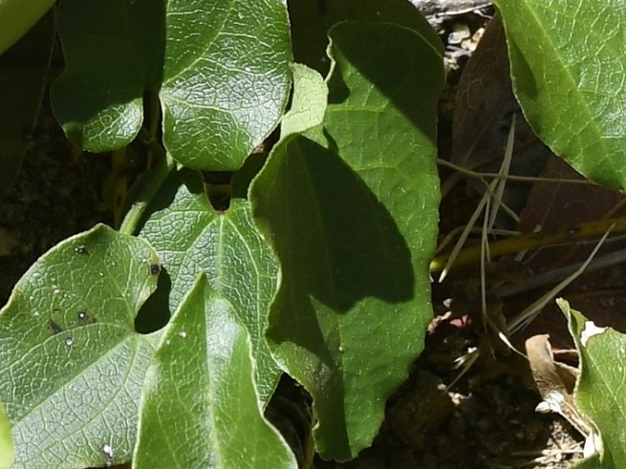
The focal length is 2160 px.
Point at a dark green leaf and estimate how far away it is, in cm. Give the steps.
Location: (356, 228)
Edges: (332, 458), (378, 23)
Size in the image = √((378 − 332)² + (458 − 23)²) = 437 px
True size ≈ 4.8 cm
Distance = focal length × true size / size in the image = 2160 × 4.8 / 437 = 23.7 cm
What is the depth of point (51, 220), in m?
0.266
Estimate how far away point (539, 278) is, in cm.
27.2
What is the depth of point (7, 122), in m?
0.250
